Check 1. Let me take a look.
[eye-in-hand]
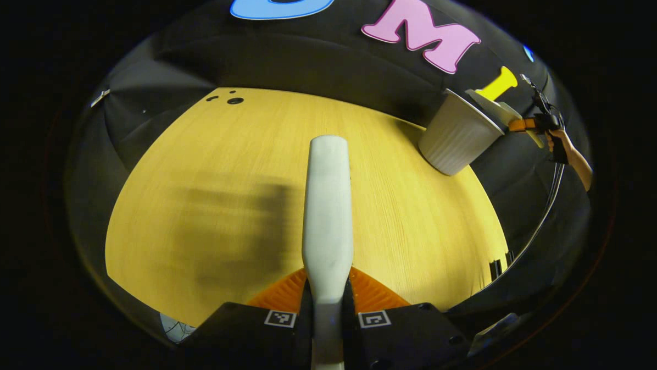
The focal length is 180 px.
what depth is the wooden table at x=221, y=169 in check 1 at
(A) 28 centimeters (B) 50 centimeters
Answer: A
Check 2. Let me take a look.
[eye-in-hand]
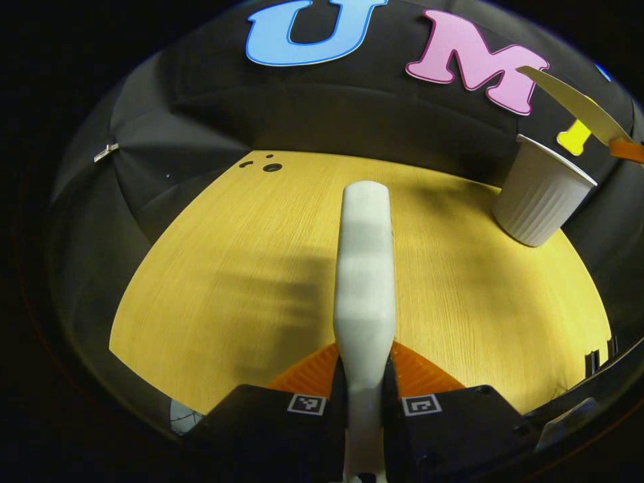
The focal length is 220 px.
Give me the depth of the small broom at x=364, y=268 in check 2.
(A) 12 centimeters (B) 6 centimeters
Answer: A
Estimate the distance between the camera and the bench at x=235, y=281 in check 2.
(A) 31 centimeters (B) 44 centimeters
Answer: A
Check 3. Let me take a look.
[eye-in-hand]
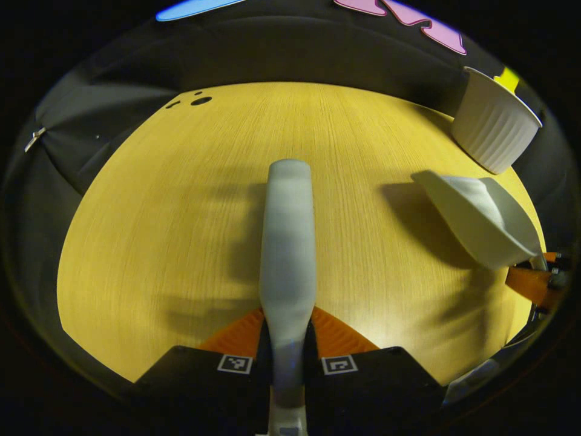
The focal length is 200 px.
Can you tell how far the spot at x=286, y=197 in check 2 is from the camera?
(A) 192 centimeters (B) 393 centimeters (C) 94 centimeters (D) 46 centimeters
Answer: D
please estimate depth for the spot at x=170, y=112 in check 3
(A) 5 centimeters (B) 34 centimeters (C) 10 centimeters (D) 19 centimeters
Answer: B
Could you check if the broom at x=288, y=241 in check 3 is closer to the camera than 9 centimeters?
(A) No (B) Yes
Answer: A
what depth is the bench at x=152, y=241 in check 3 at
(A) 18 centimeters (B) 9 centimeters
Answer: A
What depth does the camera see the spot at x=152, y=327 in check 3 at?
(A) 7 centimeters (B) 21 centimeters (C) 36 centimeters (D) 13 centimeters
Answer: D
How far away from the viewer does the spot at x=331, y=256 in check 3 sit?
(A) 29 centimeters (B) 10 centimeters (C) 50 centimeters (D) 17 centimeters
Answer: D
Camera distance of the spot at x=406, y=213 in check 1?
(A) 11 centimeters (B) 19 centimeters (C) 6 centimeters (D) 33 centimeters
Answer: D
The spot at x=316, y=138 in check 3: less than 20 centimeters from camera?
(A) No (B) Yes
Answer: A
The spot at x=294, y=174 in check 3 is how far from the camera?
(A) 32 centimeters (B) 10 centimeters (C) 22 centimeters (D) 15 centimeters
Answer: D
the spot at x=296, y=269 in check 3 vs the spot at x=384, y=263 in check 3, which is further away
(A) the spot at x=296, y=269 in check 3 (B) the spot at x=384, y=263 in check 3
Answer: B
